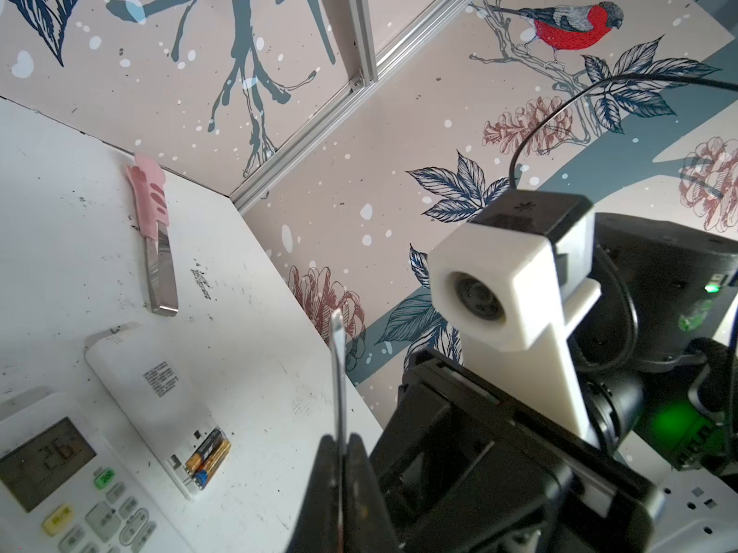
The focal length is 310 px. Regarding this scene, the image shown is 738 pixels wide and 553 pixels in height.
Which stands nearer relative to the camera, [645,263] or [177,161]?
[645,263]

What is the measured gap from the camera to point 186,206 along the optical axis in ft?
1.55

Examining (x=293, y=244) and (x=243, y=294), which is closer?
(x=243, y=294)

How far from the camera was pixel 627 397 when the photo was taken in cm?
18.2

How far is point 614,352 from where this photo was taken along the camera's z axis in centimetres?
16.4

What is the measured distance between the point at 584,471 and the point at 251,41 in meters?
0.60

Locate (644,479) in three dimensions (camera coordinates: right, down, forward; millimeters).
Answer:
(89, 62, 112)

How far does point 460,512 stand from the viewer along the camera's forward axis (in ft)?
0.35

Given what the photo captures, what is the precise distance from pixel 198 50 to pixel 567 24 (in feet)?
2.35

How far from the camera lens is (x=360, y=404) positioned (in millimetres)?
623

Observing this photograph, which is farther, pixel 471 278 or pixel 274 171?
pixel 274 171

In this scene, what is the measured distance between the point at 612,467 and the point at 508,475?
0.115ft

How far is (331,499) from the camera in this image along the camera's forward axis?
69 millimetres

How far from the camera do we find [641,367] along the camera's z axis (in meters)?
0.17

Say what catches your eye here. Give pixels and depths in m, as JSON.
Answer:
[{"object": "pink-handled blade", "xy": [151, 215], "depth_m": 0.336}, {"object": "batteries", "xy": [209, 452], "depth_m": 0.238}, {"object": "face-down remote control", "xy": [156, 383], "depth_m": 0.225}]

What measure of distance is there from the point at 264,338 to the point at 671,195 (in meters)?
0.78

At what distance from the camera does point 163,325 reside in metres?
0.29

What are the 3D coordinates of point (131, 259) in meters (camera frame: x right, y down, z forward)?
(-0.249, -0.016, 0.301)
